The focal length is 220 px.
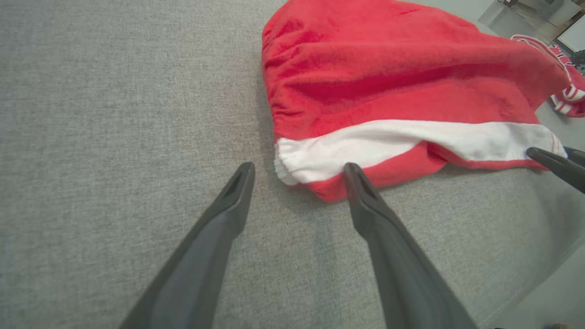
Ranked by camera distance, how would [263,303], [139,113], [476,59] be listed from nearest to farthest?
[263,303], [139,113], [476,59]

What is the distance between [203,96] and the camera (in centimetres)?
13.9

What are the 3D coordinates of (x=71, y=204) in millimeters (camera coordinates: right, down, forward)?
(-99, 22, 94)

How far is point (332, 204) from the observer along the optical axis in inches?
5.13

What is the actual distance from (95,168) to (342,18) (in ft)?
0.579

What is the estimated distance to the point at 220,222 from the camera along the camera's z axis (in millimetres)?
75

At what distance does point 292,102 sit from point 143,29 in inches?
5.23

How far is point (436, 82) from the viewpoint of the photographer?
151 millimetres

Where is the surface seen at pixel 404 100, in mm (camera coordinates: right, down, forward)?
(70, -35, 139)

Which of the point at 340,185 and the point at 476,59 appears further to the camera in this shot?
the point at 476,59

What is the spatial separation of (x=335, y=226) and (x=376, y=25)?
0.147 m

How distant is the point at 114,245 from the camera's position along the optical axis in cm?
9.2

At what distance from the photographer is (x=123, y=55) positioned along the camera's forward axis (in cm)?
13.8

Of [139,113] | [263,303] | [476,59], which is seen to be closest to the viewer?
[263,303]

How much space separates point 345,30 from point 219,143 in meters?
0.114

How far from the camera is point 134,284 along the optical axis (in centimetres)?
8.9

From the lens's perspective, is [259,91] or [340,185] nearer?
[340,185]

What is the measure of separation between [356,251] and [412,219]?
4.8cm

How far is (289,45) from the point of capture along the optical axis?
11.7 cm

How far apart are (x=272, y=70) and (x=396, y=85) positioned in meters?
0.079

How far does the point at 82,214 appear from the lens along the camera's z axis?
0.093 metres

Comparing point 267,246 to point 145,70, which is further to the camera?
point 145,70

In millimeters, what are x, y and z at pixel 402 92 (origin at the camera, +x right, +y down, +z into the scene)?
(69, -40, 141)
